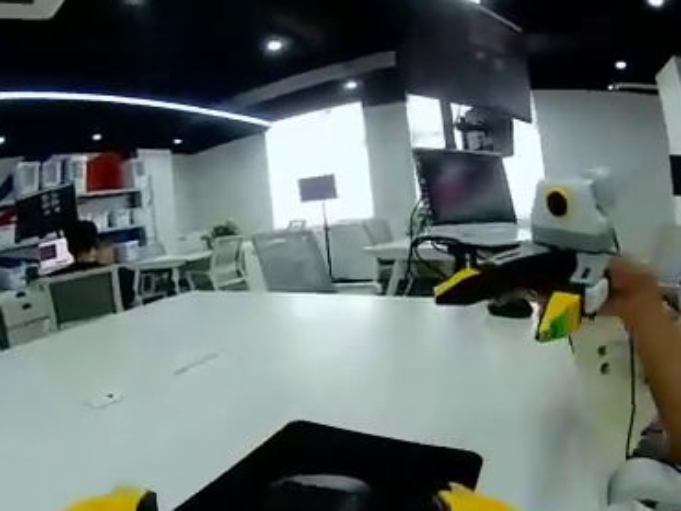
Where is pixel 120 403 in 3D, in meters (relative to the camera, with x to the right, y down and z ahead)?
(-0.299, 0.197, 0.440)

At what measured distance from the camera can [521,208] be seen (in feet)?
13.83

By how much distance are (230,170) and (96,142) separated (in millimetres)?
2183

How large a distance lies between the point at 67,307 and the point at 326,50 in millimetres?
3647

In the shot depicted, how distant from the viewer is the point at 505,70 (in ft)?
3.35

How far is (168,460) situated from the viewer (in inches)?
12.31

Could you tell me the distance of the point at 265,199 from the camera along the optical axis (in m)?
5.81

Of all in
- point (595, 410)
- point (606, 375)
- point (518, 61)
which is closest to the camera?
point (518, 61)

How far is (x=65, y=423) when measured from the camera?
372mm

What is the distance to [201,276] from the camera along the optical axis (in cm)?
376.1

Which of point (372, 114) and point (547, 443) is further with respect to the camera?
point (372, 114)

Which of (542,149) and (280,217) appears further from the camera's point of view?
(280,217)

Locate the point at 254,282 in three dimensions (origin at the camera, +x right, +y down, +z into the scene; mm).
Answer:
(-910, 279, 4063)

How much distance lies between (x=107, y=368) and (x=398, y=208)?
4.81 metres

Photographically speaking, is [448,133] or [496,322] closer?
[496,322]

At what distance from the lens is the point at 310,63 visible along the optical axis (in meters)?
4.23

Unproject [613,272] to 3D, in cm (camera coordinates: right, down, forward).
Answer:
(25.7, 0.5, 29.8)

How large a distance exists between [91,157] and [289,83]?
117.34 inches

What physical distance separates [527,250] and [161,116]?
5.76 metres

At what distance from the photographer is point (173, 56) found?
11.265 ft

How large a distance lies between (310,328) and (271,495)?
1.678 feet

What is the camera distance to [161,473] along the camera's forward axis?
0.954 ft

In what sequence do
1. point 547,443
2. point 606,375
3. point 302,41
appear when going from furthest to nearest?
1. point 302,41
2. point 606,375
3. point 547,443
